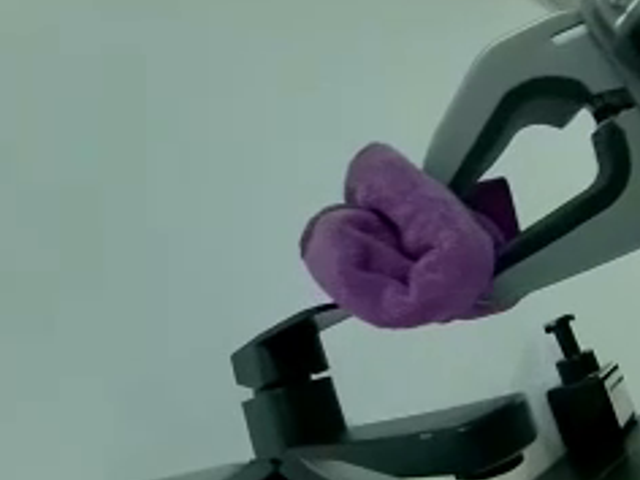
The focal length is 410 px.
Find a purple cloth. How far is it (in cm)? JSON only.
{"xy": [405, 253], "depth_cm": 13.2}
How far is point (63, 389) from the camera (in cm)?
22.1
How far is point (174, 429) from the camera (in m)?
0.239
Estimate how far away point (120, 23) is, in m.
0.374
